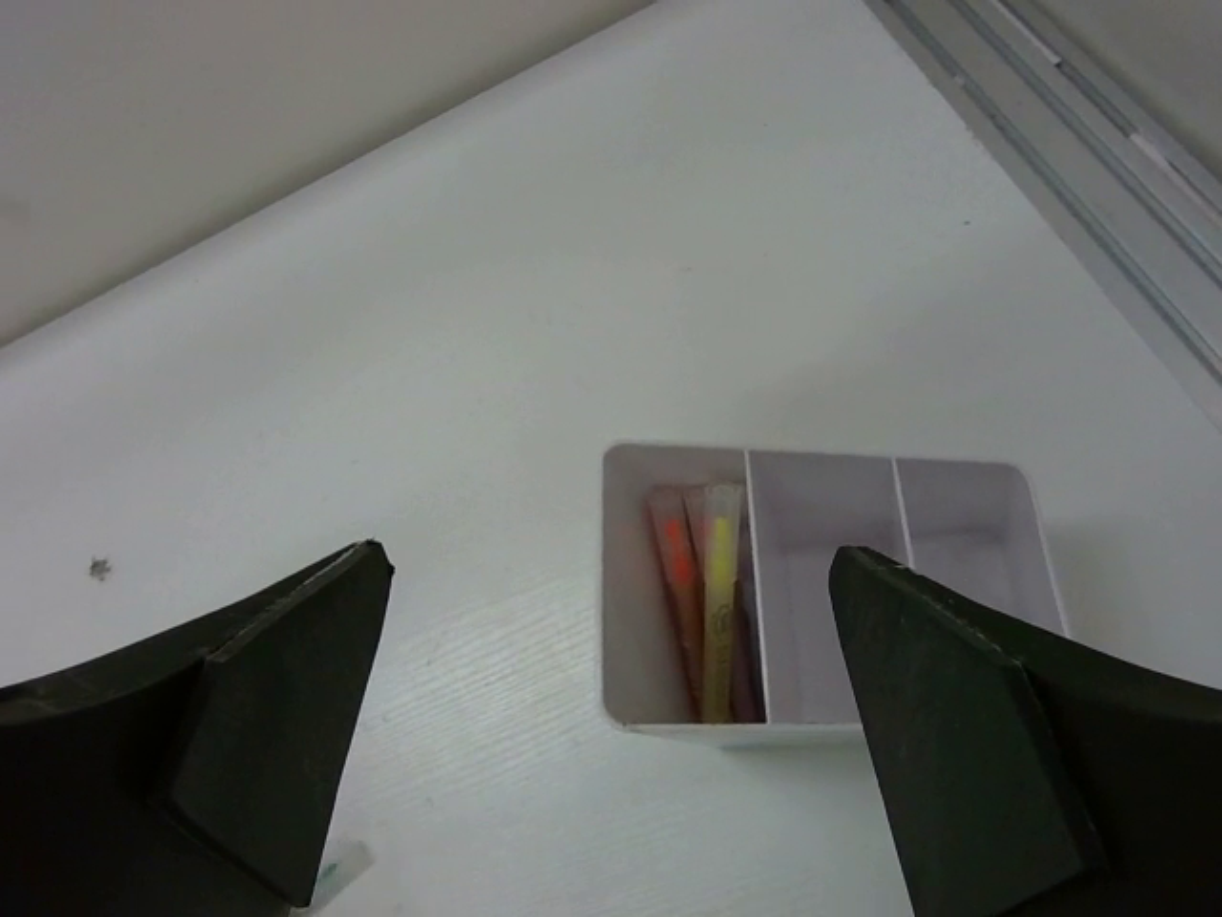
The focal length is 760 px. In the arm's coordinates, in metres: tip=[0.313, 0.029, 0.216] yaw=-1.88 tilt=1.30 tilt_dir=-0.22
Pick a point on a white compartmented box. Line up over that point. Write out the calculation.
White compartmented box: at (957, 520)
Going straight down, the gripper lands at: (735, 674)
Offset right in the picture ≈ 0.091 m
Offset up in the picture ≈ 0.063 m
Picture right, in the arm's axes = (cos(yaw), sin(yaw)) = (cos(-1.88), sin(-1.88)) = (-0.304, -0.953)
Picture up, in the arm's axes = (-sin(yaw), cos(yaw)) = (0.953, -0.304)
Move = offset right · picture right + offset up · picture up = 0.091 · (-0.304, -0.953) + 0.063 · (0.953, -0.304) = (0.032, -0.106) m
Goal = tip + move = (0.313, 0.029) + (0.032, -0.106) = (0.345, -0.077) m
Length of the move = √(0.032² + (-0.106)²) = 0.111 m
Lined up before the move (within 0.02 m)? 0.111 ≥ 0.02, so no
